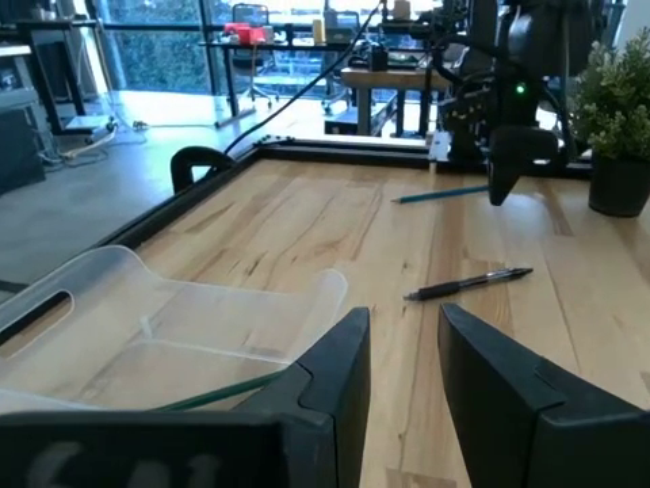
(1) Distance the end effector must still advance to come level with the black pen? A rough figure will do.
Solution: The axial distance from the jaws to the black pen is 308 millimetres.
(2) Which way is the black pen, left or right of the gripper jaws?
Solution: Relative to my fingers, the black pen is on my right.
